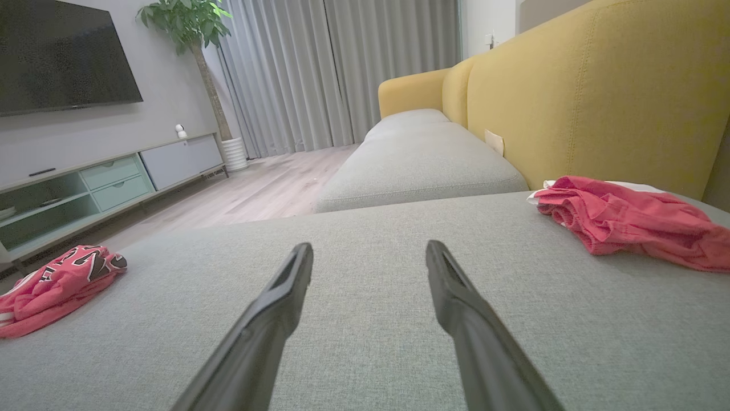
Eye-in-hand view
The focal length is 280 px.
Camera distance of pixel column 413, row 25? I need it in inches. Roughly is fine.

Looks like 128 inches.

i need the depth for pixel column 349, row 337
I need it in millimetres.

241 millimetres, roughly.

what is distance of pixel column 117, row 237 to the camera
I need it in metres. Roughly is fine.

1.86 metres.

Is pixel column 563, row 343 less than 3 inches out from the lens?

no

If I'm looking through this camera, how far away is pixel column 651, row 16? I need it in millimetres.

Somewhere near 438 millimetres.

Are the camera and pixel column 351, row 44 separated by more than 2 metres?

yes

